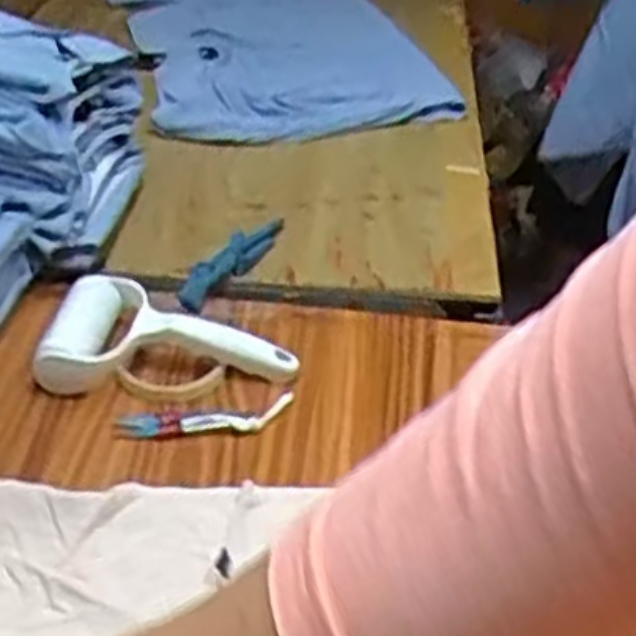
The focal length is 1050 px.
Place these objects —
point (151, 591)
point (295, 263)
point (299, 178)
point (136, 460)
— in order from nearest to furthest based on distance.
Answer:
1. point (151, 591)
2. point (136, 460)
3. point (295, 263)
4. point (299, 178)

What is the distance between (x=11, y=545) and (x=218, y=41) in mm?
994

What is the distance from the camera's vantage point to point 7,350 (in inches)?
32.99

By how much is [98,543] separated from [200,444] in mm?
128

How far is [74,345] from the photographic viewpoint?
32.53 inches

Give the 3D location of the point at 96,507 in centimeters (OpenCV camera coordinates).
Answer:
(-14.4, 12.3, 67.7)

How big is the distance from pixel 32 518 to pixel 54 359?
14.4 cm

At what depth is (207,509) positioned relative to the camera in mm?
697

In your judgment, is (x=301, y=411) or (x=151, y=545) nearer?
(x=151, y=545)

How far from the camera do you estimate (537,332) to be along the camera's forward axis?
271 mm

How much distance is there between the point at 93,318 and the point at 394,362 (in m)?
0.246

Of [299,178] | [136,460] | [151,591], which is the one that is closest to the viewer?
[151,591]

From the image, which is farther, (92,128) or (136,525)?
(92,128)

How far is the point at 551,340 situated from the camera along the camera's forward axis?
10.09 inches

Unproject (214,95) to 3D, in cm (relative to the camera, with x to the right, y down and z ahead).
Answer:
(-11.8, -25.4, 123.7)

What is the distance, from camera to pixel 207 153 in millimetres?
1208

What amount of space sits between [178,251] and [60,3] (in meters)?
0.967

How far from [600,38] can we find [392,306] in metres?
0.682

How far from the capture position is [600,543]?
23.3cm

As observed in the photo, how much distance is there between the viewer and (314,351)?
0.873m

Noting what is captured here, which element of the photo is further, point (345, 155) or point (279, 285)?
point (345, 155)

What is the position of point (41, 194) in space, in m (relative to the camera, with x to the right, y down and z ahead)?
(-0.229, -0.102, 0.893)

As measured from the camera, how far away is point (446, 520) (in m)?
0.248
